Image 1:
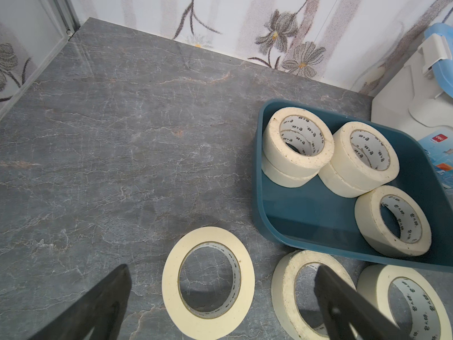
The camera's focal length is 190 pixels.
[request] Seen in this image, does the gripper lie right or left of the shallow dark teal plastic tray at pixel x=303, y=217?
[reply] Left.
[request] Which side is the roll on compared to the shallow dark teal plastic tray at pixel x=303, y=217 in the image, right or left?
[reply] Left.
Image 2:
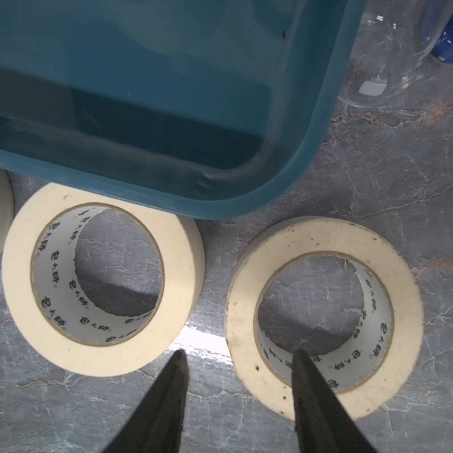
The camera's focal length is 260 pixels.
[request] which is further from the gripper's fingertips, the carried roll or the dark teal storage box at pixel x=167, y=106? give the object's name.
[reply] The dark teal storage box.
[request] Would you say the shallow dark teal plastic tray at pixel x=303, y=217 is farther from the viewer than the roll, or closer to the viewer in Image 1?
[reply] Farther.
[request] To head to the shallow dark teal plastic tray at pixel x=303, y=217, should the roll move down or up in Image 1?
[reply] Up.
